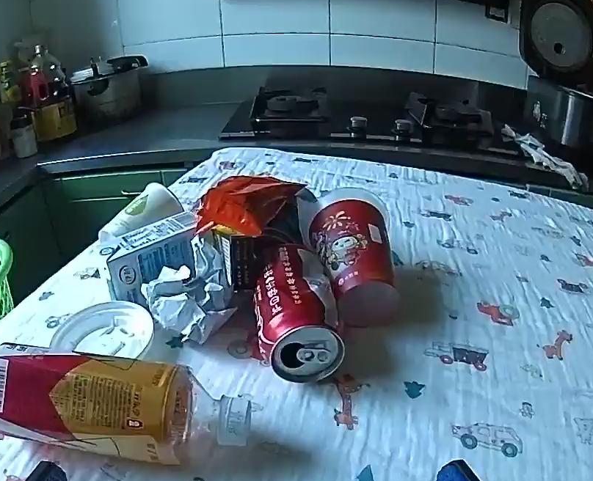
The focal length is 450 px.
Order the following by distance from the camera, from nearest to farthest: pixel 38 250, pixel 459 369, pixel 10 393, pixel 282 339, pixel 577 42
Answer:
1. pixel 10 393
2. pixel 282 339
3. pixel 459 369
4. pixel 38 250
5. pixel 577 42

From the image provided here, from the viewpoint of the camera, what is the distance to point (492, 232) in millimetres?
570

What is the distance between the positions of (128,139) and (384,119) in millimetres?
676

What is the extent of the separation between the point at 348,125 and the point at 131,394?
0.997 metres

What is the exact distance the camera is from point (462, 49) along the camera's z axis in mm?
1312

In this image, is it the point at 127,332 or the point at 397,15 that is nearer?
the point at 127,332

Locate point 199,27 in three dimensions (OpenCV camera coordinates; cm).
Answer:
(-28.3, -69.6, 131.2)

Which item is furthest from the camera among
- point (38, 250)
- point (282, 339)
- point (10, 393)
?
point (38, 250)

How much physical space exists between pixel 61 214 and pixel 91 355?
907 millimetres

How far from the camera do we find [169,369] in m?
0.256

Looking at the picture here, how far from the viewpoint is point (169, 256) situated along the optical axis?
0.413 m

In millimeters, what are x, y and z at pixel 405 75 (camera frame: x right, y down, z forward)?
(350, -539, 1354)

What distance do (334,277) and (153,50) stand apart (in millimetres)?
1268

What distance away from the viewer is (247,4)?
127.7 cm

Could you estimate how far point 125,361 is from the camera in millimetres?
259

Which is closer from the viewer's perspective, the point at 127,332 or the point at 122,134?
the point at 127,332

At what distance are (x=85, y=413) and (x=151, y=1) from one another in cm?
139.7

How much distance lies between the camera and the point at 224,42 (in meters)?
1.338

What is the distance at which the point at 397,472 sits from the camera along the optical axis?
0.260 m

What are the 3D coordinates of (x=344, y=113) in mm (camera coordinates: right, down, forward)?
(139, -363, 1242)

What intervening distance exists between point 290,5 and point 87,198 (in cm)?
84.0

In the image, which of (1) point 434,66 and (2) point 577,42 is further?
(1) point 434,66

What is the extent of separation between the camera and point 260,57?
4.471ft
